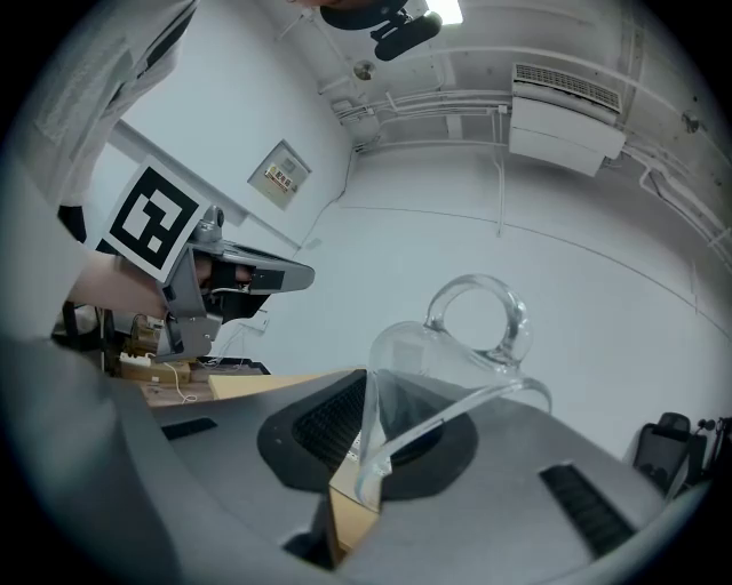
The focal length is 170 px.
camera range to point (x=453, y=139)	4.4 feet
distance camera to point (x=317, y=272)	5.5 feet
point (x=341, y=160) depth estimate	5.9 feet
relative depth point (x=397, y=157) wrt point (x=419, y=299)	1.8 feet
depth of point (x=388, y=157)	5.9 feet
depth of point (x=331, y=264)	5.3 feet
point (x=397, y=157) to point (x=331, y=264) dist	4.9 feet
